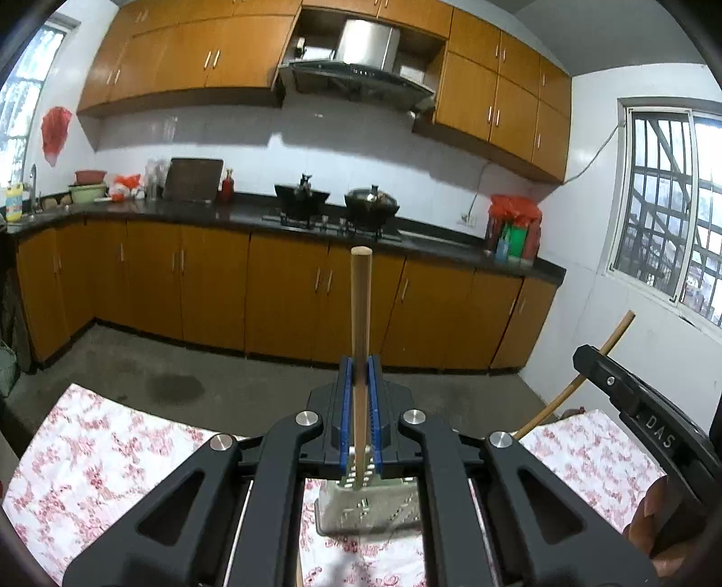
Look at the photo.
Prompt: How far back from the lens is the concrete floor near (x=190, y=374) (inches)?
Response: about 47.3 in

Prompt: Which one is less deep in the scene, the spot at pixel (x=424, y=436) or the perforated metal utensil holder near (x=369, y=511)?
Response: the spot at pixel (x=424, y=436)

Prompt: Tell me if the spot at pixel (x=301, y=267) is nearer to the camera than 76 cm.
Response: nope

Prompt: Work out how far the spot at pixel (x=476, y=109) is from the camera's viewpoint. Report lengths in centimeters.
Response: about 129.5 cm

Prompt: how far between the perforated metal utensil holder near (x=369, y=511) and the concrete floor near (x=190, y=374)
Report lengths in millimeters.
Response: about 1350 mm

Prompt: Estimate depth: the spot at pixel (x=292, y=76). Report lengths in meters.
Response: about 1.182 m

